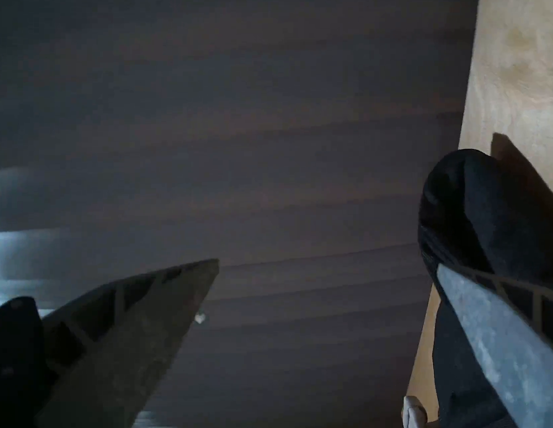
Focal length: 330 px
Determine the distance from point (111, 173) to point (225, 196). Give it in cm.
32.3 cm.
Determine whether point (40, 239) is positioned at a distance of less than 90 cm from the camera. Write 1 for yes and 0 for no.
0
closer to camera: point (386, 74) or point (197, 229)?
Point (386, 74).
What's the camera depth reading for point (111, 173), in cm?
92.9 cm.
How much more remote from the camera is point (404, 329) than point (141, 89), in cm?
63.1 cm.
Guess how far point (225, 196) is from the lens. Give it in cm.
96.7 cm.
